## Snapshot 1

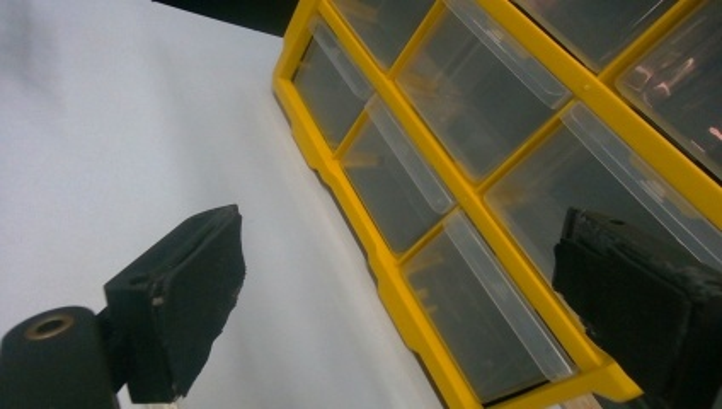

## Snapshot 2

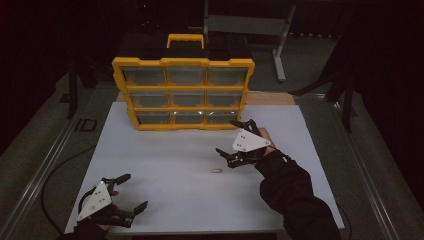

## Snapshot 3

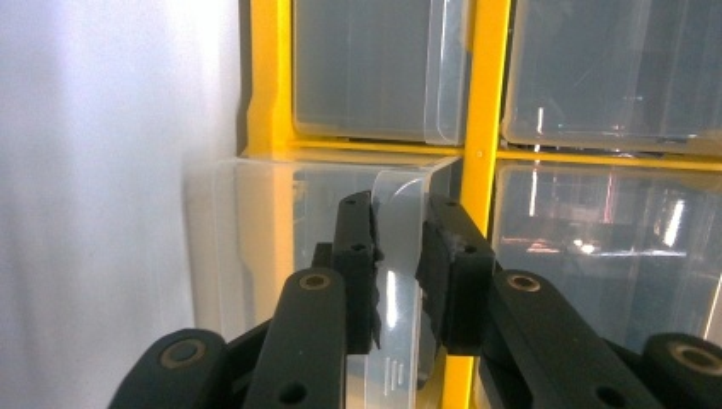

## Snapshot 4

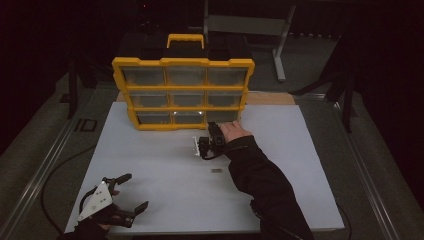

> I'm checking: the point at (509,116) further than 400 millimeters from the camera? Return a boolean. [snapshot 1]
false
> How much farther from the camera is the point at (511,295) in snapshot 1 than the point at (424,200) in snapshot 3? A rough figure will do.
139 millimeters
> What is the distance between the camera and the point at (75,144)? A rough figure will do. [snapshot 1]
252 millimeters
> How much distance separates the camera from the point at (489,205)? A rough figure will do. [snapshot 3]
150 millimeters
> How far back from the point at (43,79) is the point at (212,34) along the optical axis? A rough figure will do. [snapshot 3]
54 millimeters
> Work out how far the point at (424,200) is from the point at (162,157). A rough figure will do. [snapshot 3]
107 millimeters
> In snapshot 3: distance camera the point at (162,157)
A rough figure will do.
142 millimeters
